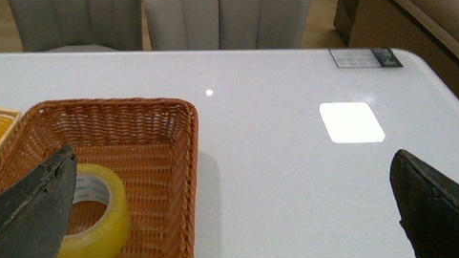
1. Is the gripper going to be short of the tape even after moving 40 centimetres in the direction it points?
Nope.
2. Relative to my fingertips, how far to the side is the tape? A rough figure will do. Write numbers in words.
Left twelve centimetres.
